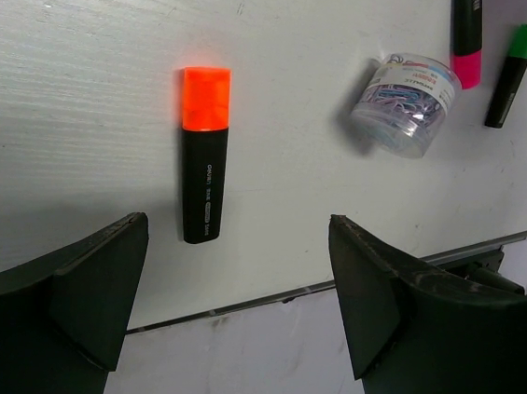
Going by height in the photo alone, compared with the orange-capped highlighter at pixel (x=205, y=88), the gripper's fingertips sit lower.
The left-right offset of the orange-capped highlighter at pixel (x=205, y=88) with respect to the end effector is 1.8 cm to the left.
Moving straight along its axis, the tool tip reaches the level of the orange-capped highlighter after 7.7 cm.
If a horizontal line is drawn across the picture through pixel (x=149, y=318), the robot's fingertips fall above it.
